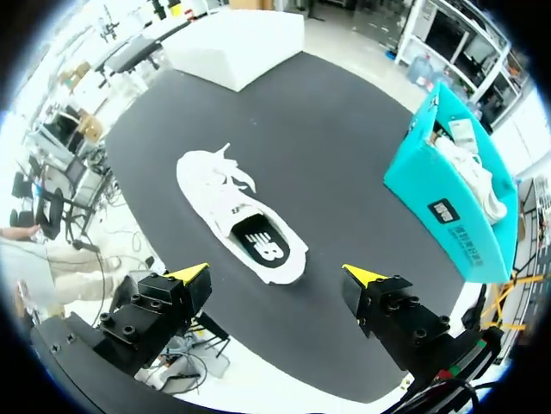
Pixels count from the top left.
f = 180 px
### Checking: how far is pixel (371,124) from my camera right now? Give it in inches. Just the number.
14

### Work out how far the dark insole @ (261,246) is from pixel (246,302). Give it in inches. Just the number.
4

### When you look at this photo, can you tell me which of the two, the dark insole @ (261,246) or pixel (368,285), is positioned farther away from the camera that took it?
dark insole @ (261,246)

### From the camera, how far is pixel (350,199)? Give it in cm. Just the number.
32

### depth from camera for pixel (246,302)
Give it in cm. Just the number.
28

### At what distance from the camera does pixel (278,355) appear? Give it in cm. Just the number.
25

